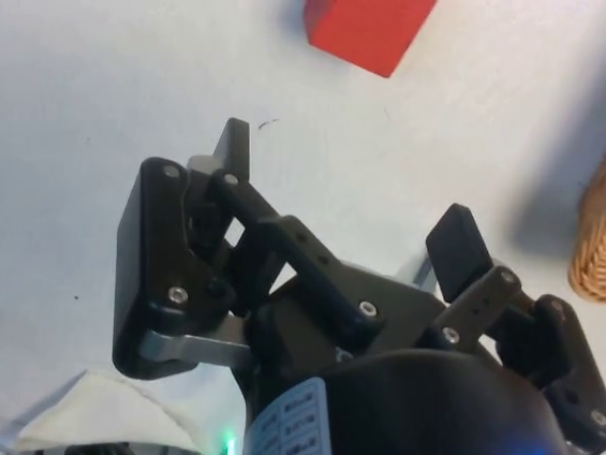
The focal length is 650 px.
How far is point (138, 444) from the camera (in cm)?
65.0
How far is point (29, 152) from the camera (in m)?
0.44
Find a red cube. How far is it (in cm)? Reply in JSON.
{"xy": [368, 32], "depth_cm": 34.3}
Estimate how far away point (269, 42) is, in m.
0.40
